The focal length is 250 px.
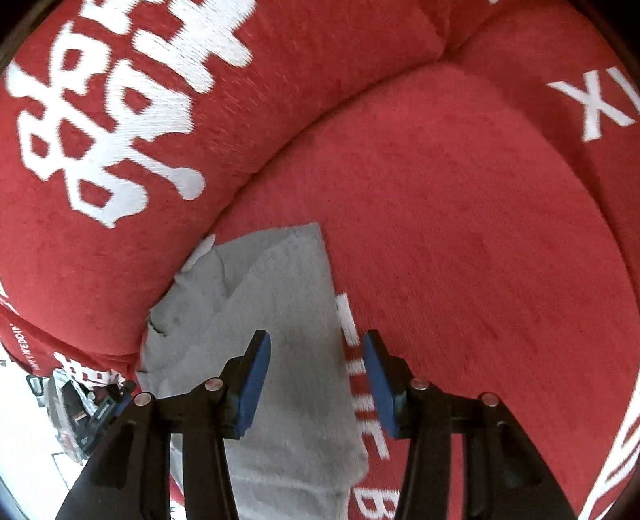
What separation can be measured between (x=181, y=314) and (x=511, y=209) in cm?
31.8

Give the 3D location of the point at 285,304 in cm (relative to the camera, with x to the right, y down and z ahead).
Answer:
(-2.2, 2.9, 15.8)

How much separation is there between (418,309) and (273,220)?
124 millimetres

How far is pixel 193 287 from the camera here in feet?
0.786

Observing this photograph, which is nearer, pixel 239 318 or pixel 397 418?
pixel 397 418

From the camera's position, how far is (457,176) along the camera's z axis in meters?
0.112

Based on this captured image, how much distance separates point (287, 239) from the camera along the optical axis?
0.549 ft

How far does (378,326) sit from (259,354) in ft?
0.201

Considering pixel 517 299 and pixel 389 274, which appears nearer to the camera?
pixel 517 299

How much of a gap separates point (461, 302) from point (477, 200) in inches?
2.01

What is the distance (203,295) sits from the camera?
229 millimetres

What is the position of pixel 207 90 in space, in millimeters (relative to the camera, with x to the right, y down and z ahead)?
(-64, -100, 110)

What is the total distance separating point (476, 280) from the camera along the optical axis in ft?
0.324

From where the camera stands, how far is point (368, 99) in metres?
0.154

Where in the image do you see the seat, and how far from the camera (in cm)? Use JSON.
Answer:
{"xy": [463, 241], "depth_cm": 10.5}

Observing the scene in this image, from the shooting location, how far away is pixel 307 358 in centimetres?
14.0

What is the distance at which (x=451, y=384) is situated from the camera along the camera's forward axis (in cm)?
9.5

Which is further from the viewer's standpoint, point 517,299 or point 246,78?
point 246,78
